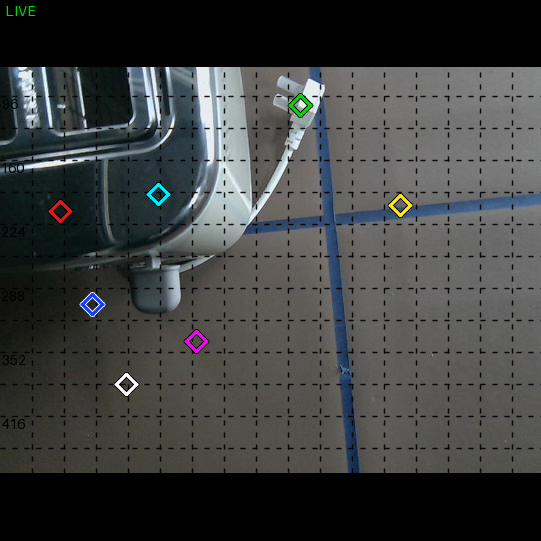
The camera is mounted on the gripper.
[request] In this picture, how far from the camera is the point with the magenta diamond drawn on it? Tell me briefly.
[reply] About 35.3 centimetres from the camera.
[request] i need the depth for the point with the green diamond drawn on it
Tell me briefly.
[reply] 30.9 centimetres or so.
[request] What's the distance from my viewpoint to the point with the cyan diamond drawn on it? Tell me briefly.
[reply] Approximately 16.7 centimetres.
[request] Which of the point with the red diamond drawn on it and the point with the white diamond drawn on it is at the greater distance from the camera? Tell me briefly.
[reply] The farther one is the point with the white diamond drawn on it.
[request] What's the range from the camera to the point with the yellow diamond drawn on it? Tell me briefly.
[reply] 34.1 centimetres, roughly.
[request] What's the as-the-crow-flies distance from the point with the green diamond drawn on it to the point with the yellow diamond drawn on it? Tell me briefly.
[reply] ~11.9 centimetres
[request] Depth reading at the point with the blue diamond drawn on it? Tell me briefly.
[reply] It's 35.7 centimetres away.
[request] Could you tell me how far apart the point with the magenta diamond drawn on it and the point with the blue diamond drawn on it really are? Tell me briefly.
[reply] About 10.1 centimetres.
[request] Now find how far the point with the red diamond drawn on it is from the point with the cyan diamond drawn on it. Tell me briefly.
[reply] About 4.2 centimetres, straight-line.
